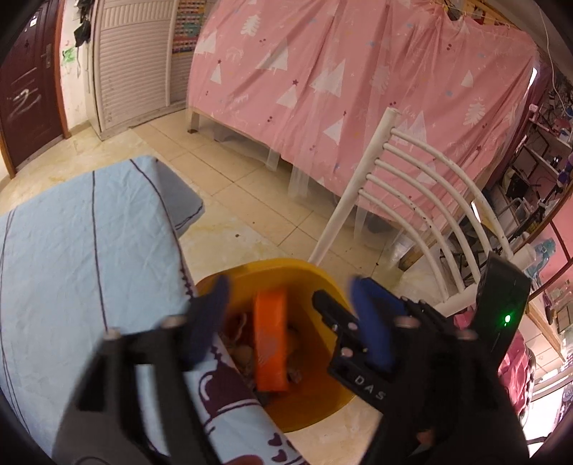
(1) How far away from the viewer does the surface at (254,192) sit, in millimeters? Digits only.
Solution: 1341
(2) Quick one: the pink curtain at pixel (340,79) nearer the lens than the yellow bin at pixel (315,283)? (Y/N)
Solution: N.
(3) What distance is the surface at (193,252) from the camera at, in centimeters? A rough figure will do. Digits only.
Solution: 98
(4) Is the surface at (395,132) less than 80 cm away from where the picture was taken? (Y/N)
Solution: Y.
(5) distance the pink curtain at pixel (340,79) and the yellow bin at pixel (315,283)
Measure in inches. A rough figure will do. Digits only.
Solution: 41
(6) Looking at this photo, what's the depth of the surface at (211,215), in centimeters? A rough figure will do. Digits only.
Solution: 116
